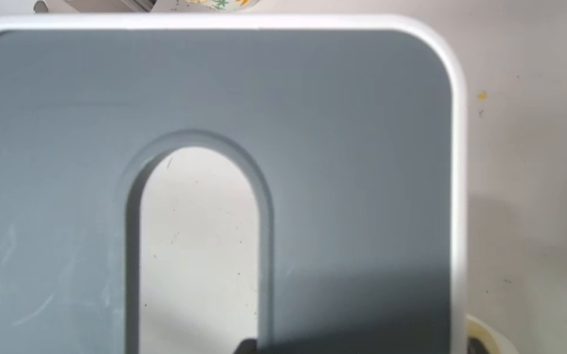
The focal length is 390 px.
Work out how far the spot at (125, 346) is from the camera's viewpoint.

9.9 cm

what is distance of the spot at (339, 60) to the camera

8.2 cm

How far from the camera would you say the spot at (264, 315) is?

9.0 cm

distance camera the spot at (392, 52)

8.0 cm

